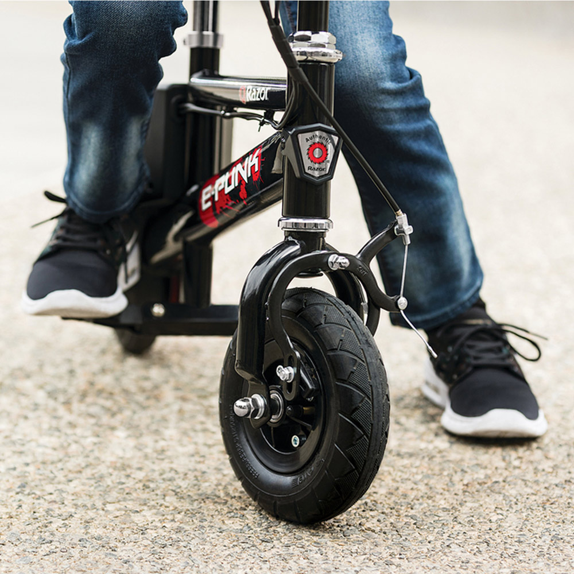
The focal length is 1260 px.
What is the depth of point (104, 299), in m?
1.393
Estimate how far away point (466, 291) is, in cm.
141.7
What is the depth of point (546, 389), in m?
1.569
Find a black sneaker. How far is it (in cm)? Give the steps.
Pixel: (481, 379)
Edge pixels: (451, 320), (512, 436)
Apparent size = sqrt((512 - 451)**2 + (436 - 320)**2) = 131 px
Actual size ~ 14.4 cm
Distance from the camera = focal length * actual size / apparent size = 1260 * 14.4 / 131 = 138.5 cm
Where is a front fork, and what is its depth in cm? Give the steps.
Pixel: (303, 234)
Edge pixels: (263, 423), (326, 4)
Apparent size = sqrt((326 - 263)**2 + (423 - 4)**2) = 424 px
Actual size ~ 36.1 cm
Distance from the camera = focal length * actual size / apparent size = 1260 * 36.1 / 424 = 107.3 cm
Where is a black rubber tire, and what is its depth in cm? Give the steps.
Pixel: (331, 423)
Edge pixels: (293, 521), (336, 299)
Apparent size = sqrt((336 - 293)**2 + (521 - 299)**2) = 226 px
Actual size ~ 19.0 cm
Distance from the camera = focal length * actual size / apparent size = 1260 * 19.0 / 226 = 105.9 cm
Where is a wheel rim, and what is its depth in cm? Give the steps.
Pixel: (293, 415)
Edge pixels: (280, 472), (306, 341)
Apparent size = sqrt((306 - 280)**2 + (472 - 341)**2) = 134 px
Actual size ~ 11.6 cm
Distance from the camera = focal length * actual size / apparent size = 1260 * 11.6 / 134 = 109.1 cm
